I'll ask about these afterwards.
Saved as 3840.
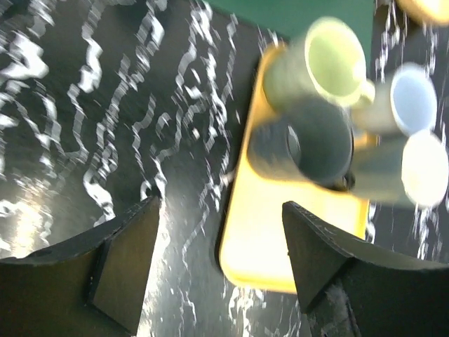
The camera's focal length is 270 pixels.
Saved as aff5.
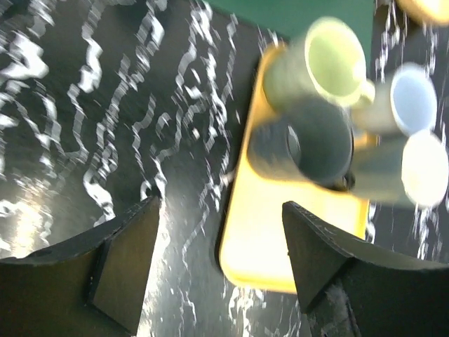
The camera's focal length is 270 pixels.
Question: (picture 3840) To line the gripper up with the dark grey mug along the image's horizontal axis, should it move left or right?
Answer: Right.

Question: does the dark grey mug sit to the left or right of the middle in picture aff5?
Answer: Right.

